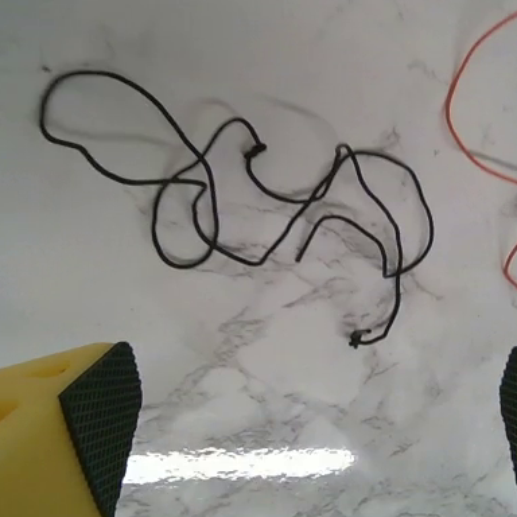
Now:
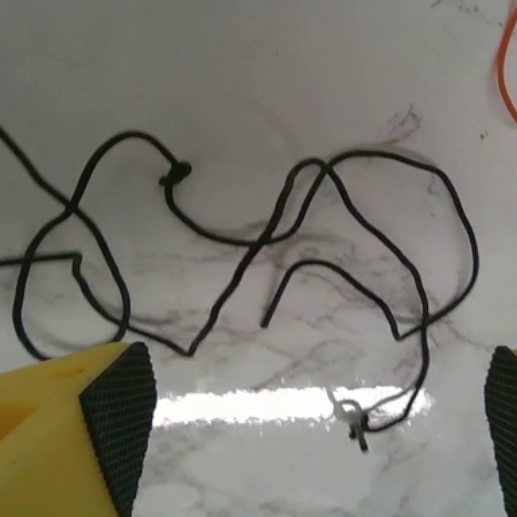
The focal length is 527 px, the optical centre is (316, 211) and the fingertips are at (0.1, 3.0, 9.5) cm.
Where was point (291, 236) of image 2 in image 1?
[319, 202]
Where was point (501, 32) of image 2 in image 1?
[447, 89]
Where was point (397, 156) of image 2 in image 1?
[386, 157]
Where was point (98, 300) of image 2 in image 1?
[201, 227]
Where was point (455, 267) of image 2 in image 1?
[418, 236]
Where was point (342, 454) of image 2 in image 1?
[341, 363]
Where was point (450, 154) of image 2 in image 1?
[416, 161]
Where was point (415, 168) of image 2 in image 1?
[397, 166]
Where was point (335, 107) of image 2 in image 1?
[350, 121]
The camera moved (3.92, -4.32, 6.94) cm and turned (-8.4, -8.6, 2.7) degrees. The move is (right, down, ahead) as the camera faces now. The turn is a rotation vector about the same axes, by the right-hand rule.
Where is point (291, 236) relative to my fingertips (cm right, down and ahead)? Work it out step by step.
Same point in image 1: (319, 202)
Lens distortion: small
Corrected for the turn = (319, 202) rotated by (8.4, 8.6, -2.7) degrees = (397, 121)
Disparity in y = 121 - 236 = -115 px
Pixels from centre = 121 - 211 = -90 px
Depth = (focal length * move down - pixels from centre * move ahead) / disparity = (527 * (-4.32) - (-90) * 6.94) / (-115) = (-2276.64 - (-624.6)) / (-115) = -1652.04 / (-115) = 14.4 cm
Right of the camera = (x - centre x) * depth / focal length = (291 - 316) * 14.4 / 527 = -0.7 cm
Down from the camera = (y - centre y) * depth / focal length = (236 - 211) * 14.4 / 527 = 0.7 cm
From the fingertips = (right, down, depth) - fingertips = (-0.7, 0.7, 14.4) - (0.1, 3.0, 9.5) = (-0.8, -2.3, 4.9) cm
If I closed now, would that point be between the fingertips? no
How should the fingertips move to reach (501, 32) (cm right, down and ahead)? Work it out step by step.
Same point in image 1: (447, 89)
Lens distortion: small
Corrected for the turn = (447, 89) rotated by (8.4, 8.6, -2.7) degrees = (535, -14)
Disparity in y = -14 - 32 = -46 px
Pixels from centre = -14 - 211 = -225 px
Depth = (focal length * move down - pixels from centre * move ahead) / disparity = (527 * (-4.32) - (-225) * 6.94) / (-46) = (-2276.64 - (-1561.5)) / (-46) = -715.14 / (-46) = 15.5 cm
Right of the camera = (x - centre x) * depth / focal length = (501 - 316) * 15.5 / 527 = 5.4 cm
Down from the camera = (y - centre y) * depth / focal length = (32 - 211) * 15.5 / 527 = -5.3 cm
From the fingertips = (right, down, depth) - fingertips = (5.4, -5.3, 15.5) - (0.1, 3.0, 9.5) = (5.3, -8.3, 6.0) cm
If I closed now, would that point be between the fingertips? no
